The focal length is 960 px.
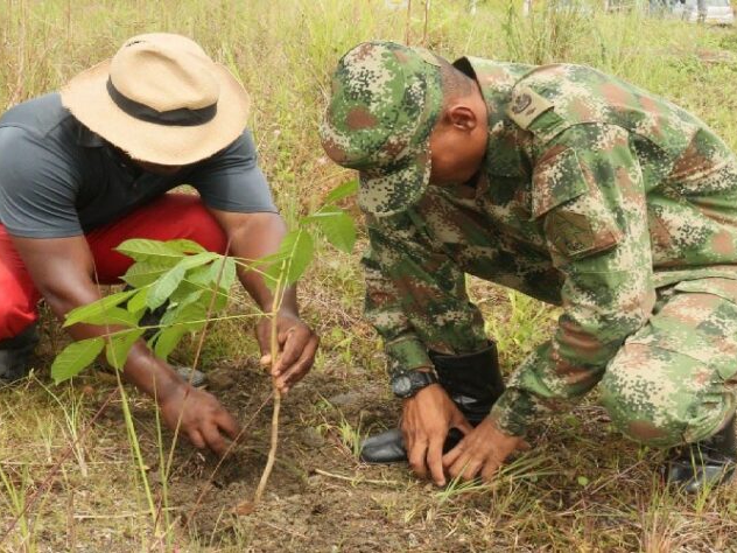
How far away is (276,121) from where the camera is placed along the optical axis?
430cm

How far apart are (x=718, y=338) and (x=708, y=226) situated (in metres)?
0.30

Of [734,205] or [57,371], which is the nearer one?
[57,371]

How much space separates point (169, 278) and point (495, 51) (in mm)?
3688

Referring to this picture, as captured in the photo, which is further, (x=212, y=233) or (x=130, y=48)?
(x=212, y=233)

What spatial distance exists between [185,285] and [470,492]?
900 millimetres

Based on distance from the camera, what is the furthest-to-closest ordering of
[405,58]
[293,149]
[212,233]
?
[293,149] → [212,233] → [405,58]

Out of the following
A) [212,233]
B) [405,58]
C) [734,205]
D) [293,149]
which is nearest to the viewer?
[405,58]

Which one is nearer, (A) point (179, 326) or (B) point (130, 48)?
(A) point (179, 326)

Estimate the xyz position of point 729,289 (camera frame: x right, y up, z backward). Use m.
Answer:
(0.85, -0.03, -2.30)

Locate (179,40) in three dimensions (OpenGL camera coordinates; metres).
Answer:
(-0.51, 0.64, -2.59)

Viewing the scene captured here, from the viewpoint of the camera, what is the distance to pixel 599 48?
5.01 meters

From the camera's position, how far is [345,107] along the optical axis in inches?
77.7

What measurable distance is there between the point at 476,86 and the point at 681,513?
43.9 inches

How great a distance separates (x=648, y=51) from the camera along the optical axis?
5.89 m

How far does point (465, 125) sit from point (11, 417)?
1580 mm

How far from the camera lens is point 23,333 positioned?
2.95 meters

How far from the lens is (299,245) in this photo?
78.8 inches

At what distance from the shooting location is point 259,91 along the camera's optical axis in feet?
14.5

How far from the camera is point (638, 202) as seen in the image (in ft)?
6.74

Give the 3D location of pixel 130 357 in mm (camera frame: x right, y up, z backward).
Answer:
(-615, -209, -2474)

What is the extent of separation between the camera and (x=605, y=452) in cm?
262

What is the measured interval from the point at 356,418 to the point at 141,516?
0.76 metres
